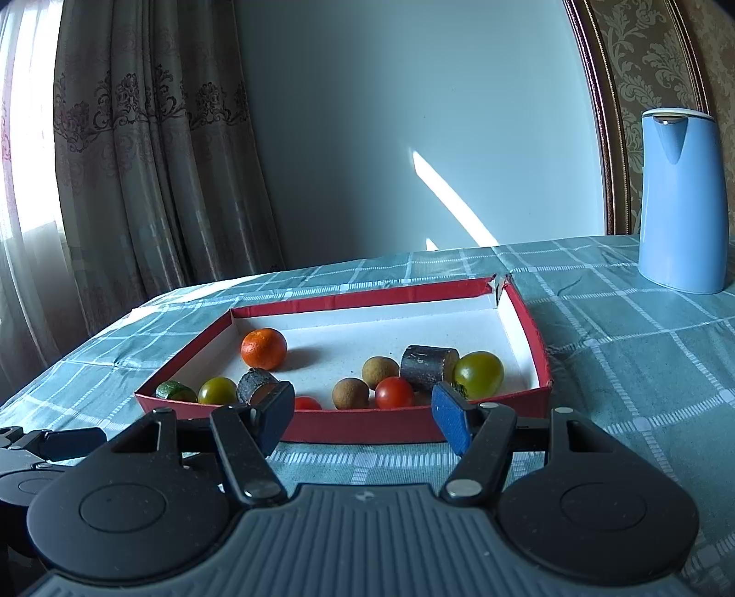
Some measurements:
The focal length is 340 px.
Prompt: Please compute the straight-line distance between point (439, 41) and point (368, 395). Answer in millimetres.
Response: That's roughly 1119 millimetres.

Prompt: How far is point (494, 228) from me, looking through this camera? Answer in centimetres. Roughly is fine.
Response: Estimated at 102 centimetres.

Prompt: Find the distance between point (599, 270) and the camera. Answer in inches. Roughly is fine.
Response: About 16 inches.

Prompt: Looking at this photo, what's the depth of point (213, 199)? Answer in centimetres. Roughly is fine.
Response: Close to 114 centimetres.

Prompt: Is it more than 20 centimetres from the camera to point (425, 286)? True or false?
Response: True.

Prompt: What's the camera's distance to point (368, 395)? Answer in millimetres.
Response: Roughly 231 millimetres from the viewpoint.

